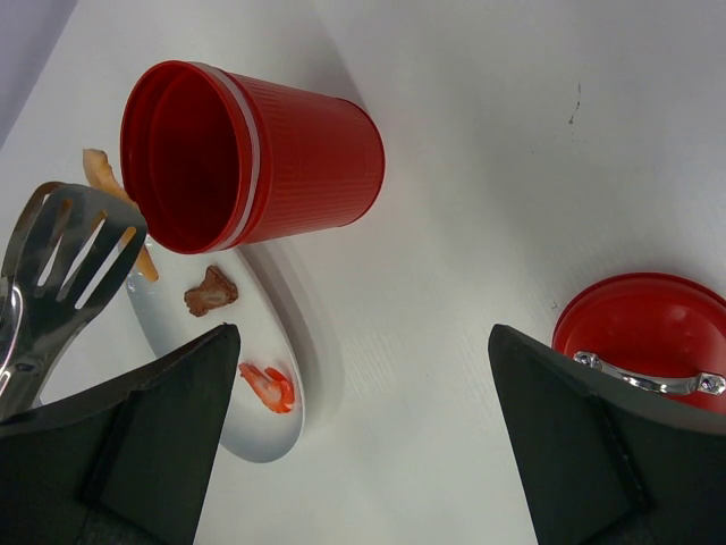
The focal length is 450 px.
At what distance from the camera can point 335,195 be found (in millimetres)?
300

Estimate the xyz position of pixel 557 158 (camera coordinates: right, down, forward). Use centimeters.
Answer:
(12.2, -7.6, 28.4)

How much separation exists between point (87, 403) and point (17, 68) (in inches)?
27.12

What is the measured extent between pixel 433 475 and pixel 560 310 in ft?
0.60

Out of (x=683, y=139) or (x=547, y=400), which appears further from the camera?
(x=683, y=139)

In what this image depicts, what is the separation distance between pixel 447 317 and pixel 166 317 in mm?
337

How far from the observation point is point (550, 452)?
0.10 m

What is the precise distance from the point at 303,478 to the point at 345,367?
0.15 meters

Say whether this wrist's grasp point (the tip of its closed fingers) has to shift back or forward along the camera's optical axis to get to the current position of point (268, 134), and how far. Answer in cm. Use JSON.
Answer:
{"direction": "forward", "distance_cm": 8.3}

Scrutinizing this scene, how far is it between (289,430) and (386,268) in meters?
0.19

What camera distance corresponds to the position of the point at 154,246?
1.639 feet

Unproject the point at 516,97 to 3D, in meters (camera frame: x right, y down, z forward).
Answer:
(0.098, -0.118, 0.289)

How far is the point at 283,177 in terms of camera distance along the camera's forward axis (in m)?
0.25

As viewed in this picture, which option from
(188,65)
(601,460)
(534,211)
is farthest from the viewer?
(534,211)

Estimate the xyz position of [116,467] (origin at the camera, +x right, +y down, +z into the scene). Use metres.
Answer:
(-0.045, 0.034, 0.078)

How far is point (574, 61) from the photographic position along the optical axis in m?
0.27

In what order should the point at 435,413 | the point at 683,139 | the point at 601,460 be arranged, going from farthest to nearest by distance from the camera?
the point at 435,413, the point at 683,139, the point at 601,460

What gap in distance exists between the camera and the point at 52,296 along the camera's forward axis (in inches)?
7.81

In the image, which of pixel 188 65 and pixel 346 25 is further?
pixel 346 25

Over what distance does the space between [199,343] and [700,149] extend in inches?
10.99

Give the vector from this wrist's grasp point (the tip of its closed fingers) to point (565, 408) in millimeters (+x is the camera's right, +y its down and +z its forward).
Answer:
(44, 8, -56)

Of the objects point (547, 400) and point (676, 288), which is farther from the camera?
point (676, 288)

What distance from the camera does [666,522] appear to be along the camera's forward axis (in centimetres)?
6.6

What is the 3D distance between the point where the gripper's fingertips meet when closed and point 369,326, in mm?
237

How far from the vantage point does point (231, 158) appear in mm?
333

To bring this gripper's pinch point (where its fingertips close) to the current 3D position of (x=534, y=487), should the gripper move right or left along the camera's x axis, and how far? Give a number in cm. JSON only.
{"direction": "right", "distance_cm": 4.4}

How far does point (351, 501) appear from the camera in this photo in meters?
0.44
